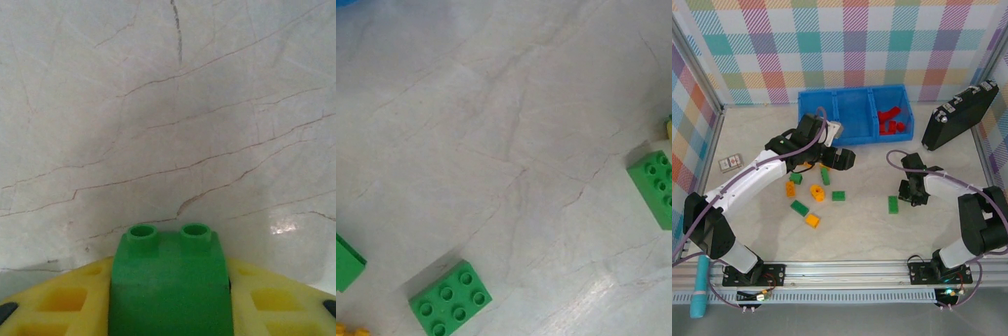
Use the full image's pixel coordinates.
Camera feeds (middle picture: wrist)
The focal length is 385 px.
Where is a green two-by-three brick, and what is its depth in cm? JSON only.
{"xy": [451, 303], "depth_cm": 26.0}
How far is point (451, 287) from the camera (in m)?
0.263
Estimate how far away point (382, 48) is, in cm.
30.7
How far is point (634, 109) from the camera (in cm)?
36.7
